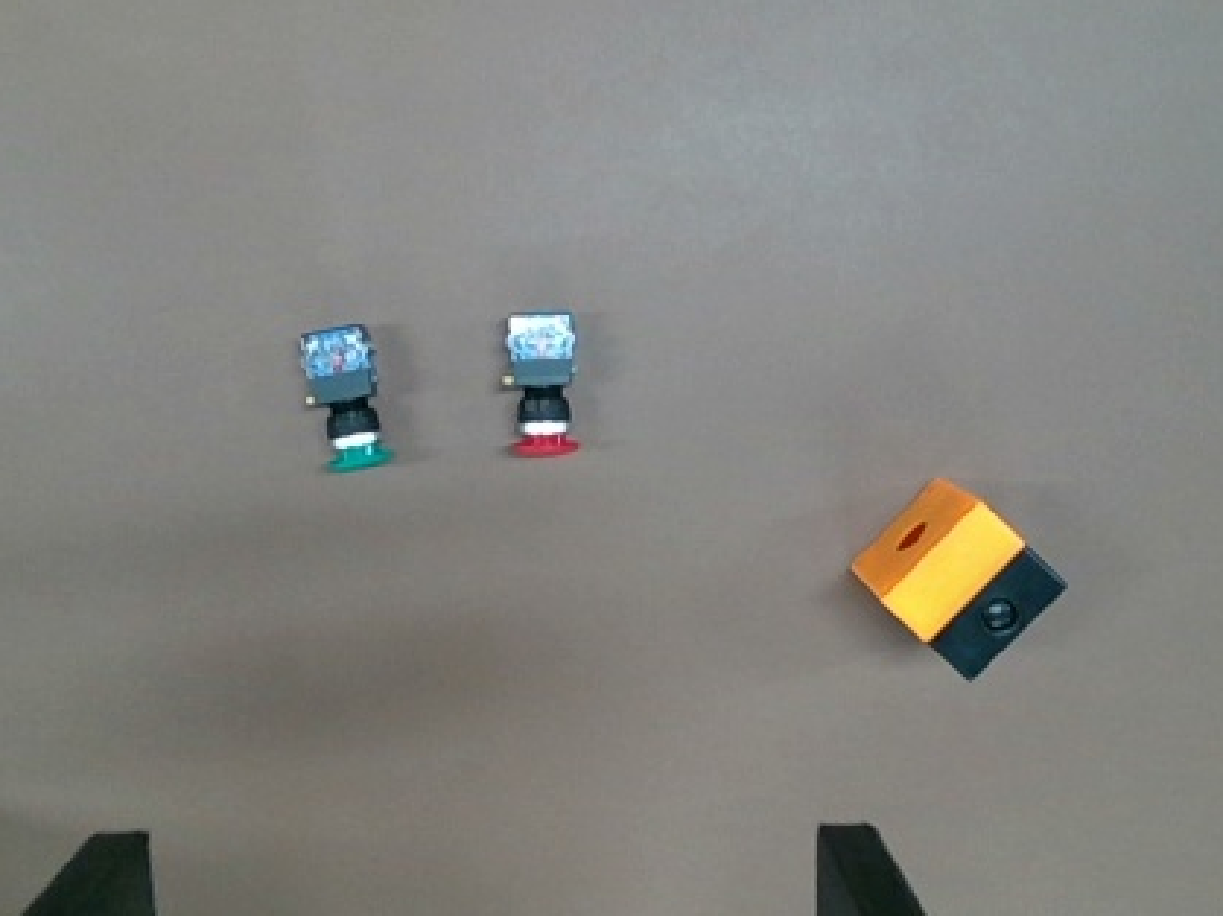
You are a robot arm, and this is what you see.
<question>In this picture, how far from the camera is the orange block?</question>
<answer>22.5 inches</answer>
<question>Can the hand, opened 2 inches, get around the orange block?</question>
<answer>no</answer>
